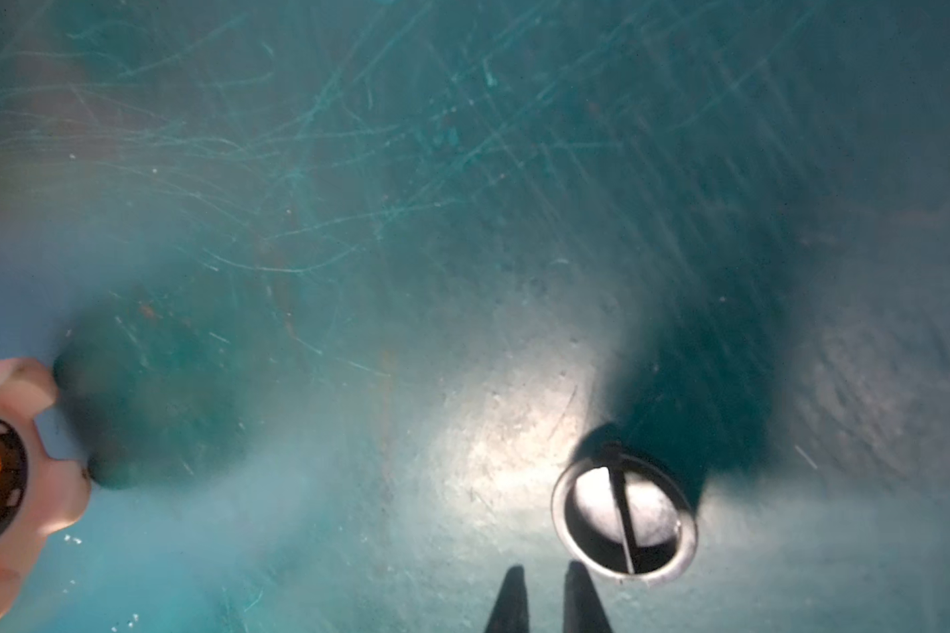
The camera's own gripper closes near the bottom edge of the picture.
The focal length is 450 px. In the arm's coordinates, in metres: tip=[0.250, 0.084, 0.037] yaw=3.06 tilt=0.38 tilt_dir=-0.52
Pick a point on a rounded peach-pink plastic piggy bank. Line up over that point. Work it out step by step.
Rounded peach-pink plastic piggy bank: pixel (33, 492)
Going straight down, the gripper lands at: (571, 516)
Error right in the picture ≈ -0.222 m
Error up in the picture ≈ -0.033 m (as if seen from straight overhead; perspective puts the point's pixel above the landing spot)
Picture right, in the arm's axes = (cos(yaw), sin(yaw)) = (cos(3.06), sin(3.06)) = (-0.997, 0.082)
Picture up, in the arm's axes = (-sin(yaw), cos(yaw)) = (-0.082, -0.997)
Move = error right × picture right + error up × picture up = -0.222 × (-0.997, 0.082) + (-0.033) × (-0.082, -0.997) = (0.224, 0.015) m
Target = tip + move = (0.250, 0.084) + (0.224, 0.015) = (0.474, 0.099) m
Distance to move = √(0.224² + 0.015²) = 0.225 m
Lined up to begin with (within 0.02 m)? 0.225 ≥ 0.02, so no
